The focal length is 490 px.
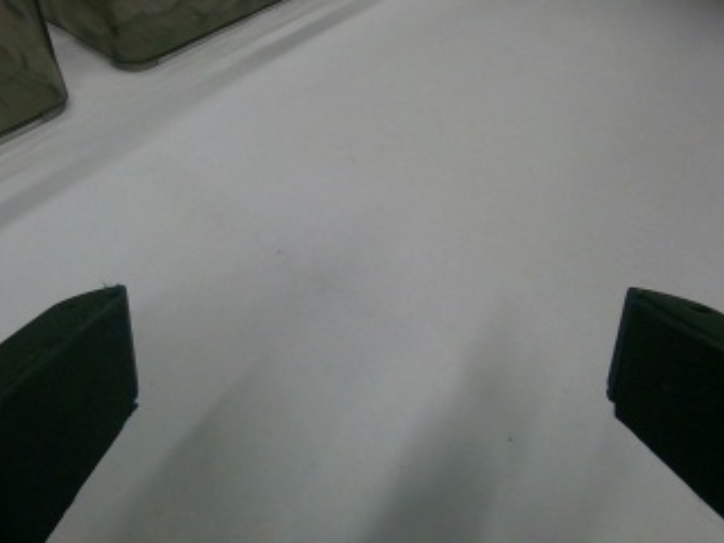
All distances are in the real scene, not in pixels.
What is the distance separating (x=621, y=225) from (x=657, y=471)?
90mm

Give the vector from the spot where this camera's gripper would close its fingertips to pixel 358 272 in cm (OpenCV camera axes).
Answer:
(-0.3, -0.7, 3.6)

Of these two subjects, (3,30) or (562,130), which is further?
(562,130)

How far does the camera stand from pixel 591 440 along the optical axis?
0.432 feet

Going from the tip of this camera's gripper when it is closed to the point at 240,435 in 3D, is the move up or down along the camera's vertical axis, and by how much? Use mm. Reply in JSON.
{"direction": "down", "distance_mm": 32}

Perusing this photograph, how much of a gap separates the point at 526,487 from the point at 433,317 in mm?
49

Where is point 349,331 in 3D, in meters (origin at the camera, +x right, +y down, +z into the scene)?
(-0.004, 0.017, 0.137)

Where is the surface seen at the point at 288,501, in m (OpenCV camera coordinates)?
(-0.017, 0.051, 0.109)

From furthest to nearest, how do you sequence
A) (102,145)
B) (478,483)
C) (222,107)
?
1. (222,107)
2. (102,145)
3. (478,483)

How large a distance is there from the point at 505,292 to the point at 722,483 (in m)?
0.089

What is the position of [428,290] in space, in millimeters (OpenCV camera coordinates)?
(20, 6, 151)

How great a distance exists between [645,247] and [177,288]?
0.522ft

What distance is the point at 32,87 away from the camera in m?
0.152

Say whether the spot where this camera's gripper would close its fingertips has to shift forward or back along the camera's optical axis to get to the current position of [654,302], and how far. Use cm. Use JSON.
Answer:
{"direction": "back", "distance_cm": 3.6}

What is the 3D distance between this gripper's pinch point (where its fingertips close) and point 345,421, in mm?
31

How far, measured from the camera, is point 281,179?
0.168m

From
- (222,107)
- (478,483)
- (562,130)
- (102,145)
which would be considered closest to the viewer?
(478,483)

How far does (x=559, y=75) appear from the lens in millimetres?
244

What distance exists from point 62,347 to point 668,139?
24.9cm

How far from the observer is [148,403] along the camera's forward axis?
0.115m

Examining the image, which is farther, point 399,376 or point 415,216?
point 415,216

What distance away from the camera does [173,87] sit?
0.615 feet

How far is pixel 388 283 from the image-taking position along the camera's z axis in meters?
0.149

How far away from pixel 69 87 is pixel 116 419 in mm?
155

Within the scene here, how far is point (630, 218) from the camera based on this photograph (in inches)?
7.42

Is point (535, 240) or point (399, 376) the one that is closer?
point (399, 376)

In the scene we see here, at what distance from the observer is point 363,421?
0.403 ft
